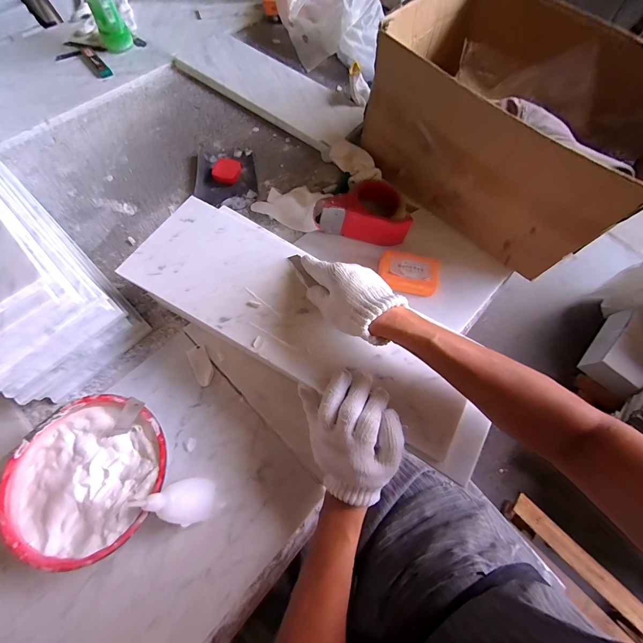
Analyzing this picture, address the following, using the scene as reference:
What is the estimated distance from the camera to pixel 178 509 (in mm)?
321

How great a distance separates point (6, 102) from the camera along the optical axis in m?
0.640

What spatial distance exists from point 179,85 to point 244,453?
0.817 metres

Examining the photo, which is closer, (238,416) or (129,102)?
(238,416)

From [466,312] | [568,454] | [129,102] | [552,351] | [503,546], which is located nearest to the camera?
[568,454]

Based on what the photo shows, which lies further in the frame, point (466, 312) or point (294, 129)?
point (294, 129)

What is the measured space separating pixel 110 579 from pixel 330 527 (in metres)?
0.248

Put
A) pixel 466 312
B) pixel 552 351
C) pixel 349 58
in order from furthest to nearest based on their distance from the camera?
pixel 552 351 > pixel 349 58 > pixel 466 312

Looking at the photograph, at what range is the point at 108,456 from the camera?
0.344 meters

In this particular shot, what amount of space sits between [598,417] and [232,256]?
42.1 centimetres

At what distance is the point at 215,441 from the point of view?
1.289 feet

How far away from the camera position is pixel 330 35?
71.9 centimetres

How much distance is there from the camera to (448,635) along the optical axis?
0.262 meters

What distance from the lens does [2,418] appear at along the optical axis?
392 mm

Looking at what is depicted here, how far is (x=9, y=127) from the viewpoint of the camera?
61.1 centimetres

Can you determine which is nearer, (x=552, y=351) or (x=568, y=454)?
(x=568, y=454)

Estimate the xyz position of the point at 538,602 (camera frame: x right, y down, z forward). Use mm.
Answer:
(189, 246, 261)

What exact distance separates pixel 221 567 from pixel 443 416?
309 mm

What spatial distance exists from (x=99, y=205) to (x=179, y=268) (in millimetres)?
306

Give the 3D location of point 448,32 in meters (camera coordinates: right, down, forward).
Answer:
(0.233, -0.531, 0.548)

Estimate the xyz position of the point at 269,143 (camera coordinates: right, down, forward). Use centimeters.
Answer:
(-10.9, -37.6, 63.1)

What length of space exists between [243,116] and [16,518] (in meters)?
0.767

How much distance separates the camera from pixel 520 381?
272 millimetres
